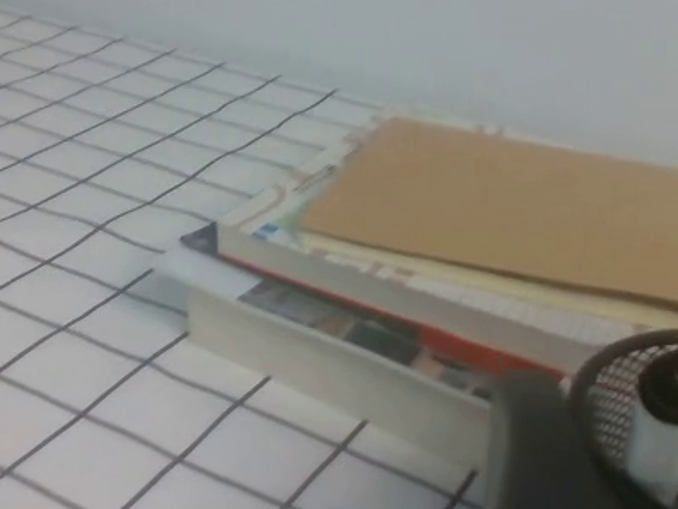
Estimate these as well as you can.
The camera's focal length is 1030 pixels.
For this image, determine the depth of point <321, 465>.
Maybe 38.5 cm.
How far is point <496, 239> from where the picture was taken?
About 41.6 cm.
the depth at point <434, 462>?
It's about 39.0 cm away.
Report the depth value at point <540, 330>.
It's 37.9 cm away.
